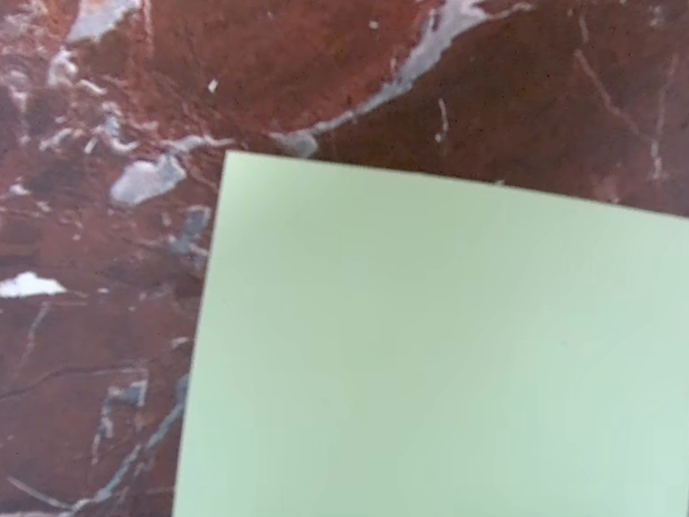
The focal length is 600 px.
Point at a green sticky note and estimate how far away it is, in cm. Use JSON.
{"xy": [440, 429], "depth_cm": 9.1}
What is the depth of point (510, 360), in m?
0.093
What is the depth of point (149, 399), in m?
0.103
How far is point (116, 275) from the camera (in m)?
0.105
